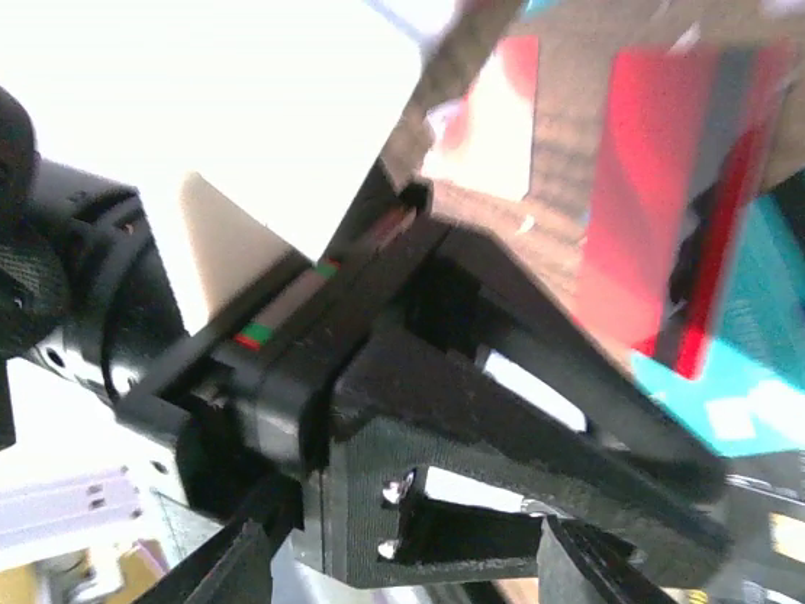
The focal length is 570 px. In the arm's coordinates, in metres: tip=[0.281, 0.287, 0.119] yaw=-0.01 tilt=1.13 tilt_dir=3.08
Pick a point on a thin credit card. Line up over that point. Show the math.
Thin credit card: at (691, 116)
Spot straight below the gripper: (682, 459)
Error right in the picture ≈ -0.046 m
Error up in the picture ≈ 0.068 m
Picture right, in the arm's axes = (cos(yaw), sin(yaw)) = (cos(-0.01), sin(-0.01)) = (1.000, -0.010)
Picture up, in the arm's axes = (-sin(yaw), cos(yaw)) = (0.010, 1.000)
Move = error right × picture right + error up × picture up = -0.046 × (1.000, -0.010) + 0.068 × (0.010, 1.000) = (-0.045, 0.068) m
Goal = tip + move = (0.281, 0.287) + (-0.045, 0.068) = (0.236, 0.355) m
Length of the move = √((-0.045)² + 0.068²) = 0.082 m
Lined up already (within 0.02 m)? 0.082 ≥ 0.02, so no
